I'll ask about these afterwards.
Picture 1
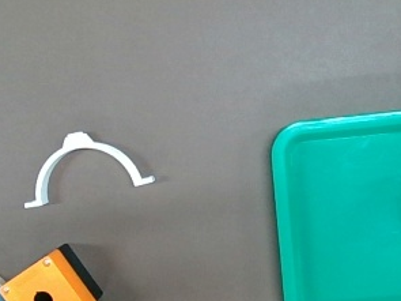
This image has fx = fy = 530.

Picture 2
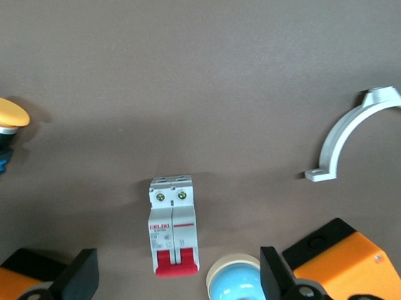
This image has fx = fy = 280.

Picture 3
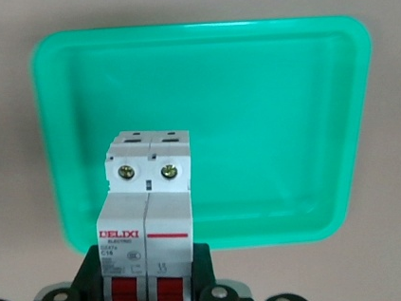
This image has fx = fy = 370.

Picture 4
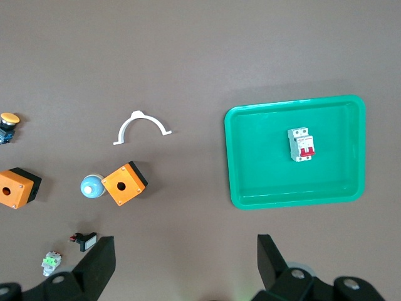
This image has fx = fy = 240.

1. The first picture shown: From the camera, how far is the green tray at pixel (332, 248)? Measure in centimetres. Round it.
60 cm
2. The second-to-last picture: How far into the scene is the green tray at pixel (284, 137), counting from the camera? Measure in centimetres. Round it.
42 cm
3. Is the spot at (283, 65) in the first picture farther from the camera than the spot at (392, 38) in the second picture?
yes
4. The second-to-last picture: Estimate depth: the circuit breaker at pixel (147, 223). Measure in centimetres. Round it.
13 cm
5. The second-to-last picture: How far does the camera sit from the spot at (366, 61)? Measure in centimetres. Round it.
37 cm
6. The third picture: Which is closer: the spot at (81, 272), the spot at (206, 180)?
the spot at (81, 272)
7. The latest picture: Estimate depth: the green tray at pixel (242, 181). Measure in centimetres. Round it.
63 cm
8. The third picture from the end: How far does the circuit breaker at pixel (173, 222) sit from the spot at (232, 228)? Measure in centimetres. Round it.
9 cm
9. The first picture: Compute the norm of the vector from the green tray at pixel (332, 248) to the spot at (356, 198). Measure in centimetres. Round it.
6 cm
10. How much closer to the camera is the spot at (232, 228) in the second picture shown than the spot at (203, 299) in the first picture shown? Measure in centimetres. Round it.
34 cm
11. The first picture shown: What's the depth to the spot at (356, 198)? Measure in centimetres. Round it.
59 cm
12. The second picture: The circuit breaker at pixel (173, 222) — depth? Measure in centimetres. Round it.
20 cm
